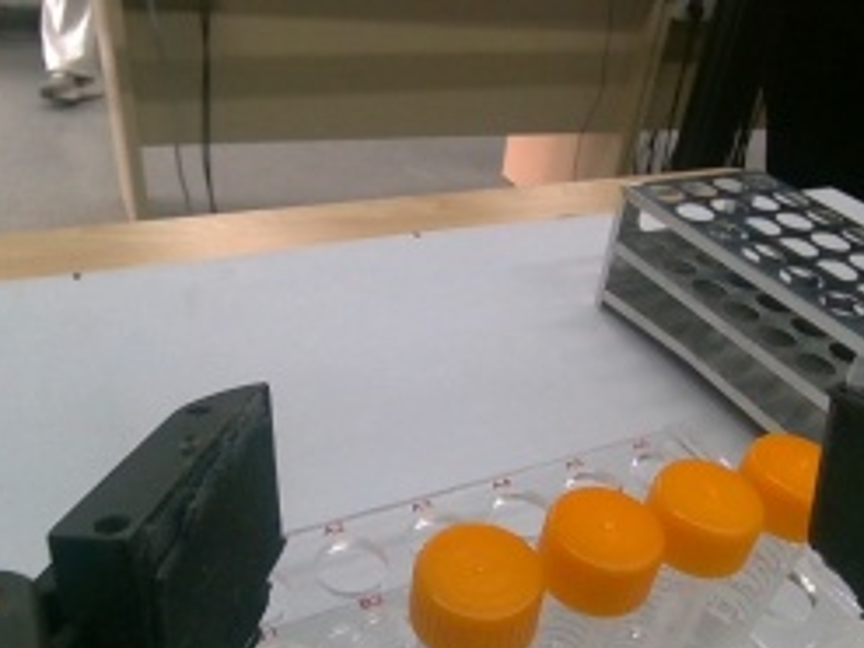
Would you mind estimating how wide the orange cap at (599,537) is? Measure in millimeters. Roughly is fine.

19 mm

